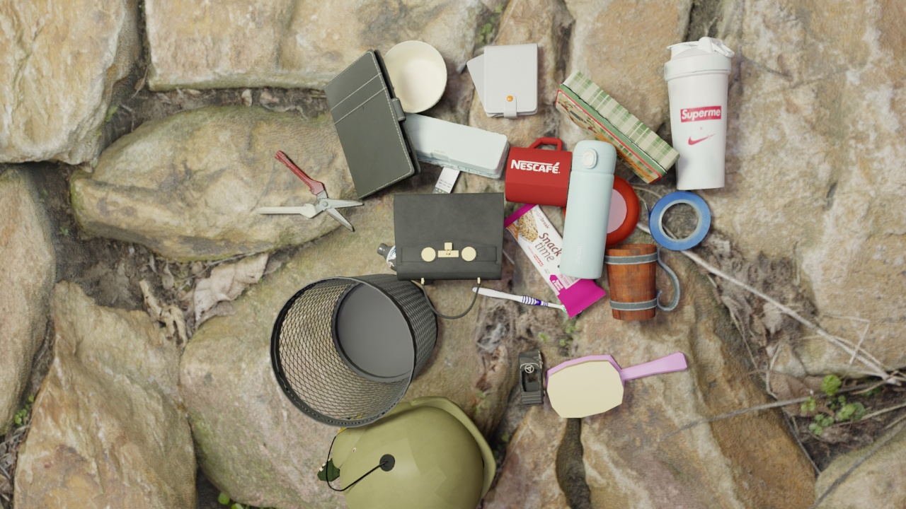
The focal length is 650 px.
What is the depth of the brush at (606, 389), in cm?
105.3
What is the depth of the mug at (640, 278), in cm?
102.4
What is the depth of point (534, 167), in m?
1.001
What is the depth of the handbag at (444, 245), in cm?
103.7
